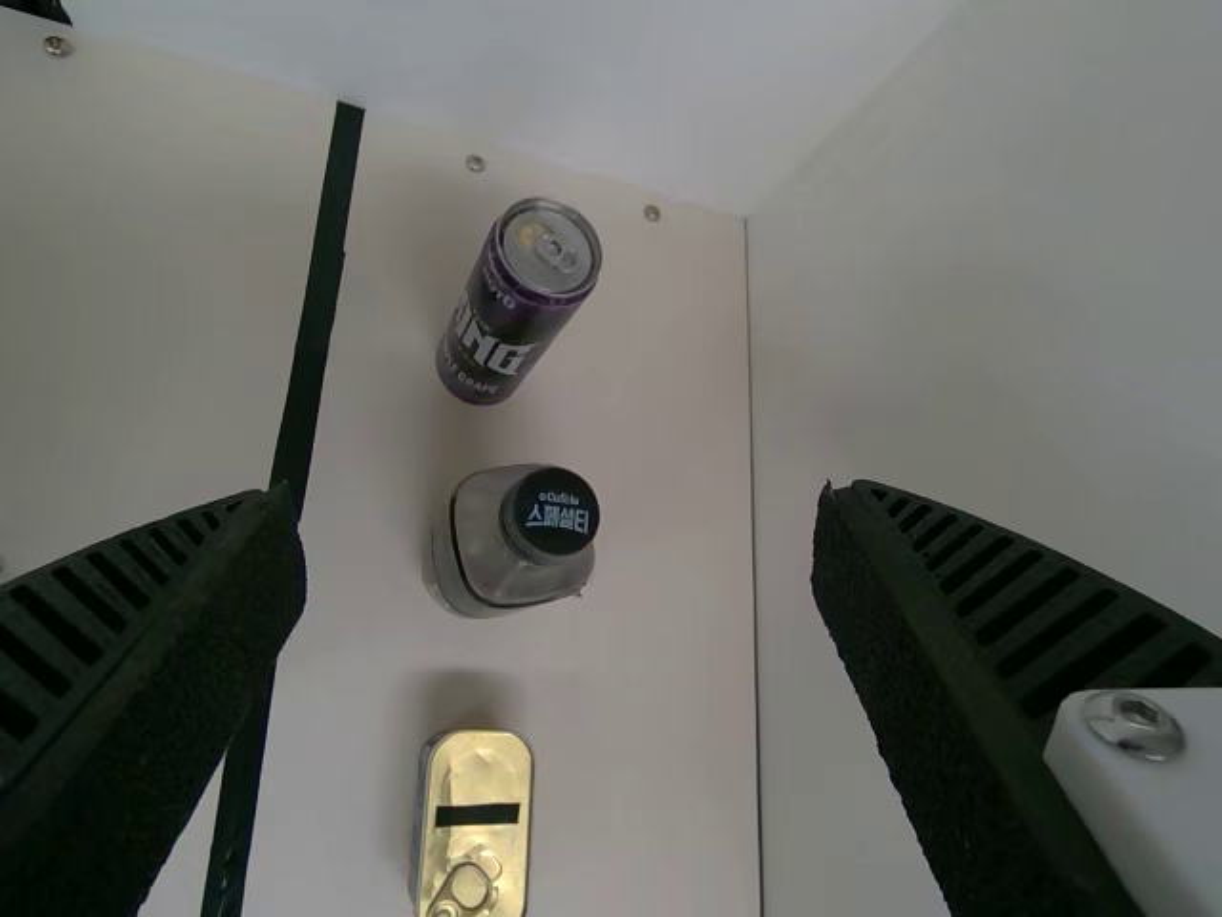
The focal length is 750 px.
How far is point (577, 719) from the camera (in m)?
0.458
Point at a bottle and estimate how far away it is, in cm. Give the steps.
Pixel: (482, 556)
Edge pixels: (513, 467), (513, 610)
Size in pixels = 610 − 467 = 143 px
Real size ≈ 6.6 cm
Depth = focal length × real size ÷ size in pixels = 750 × 6.6 ÷ 143 = 34.6 cm
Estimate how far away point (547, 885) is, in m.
0.425
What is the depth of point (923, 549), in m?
0.093
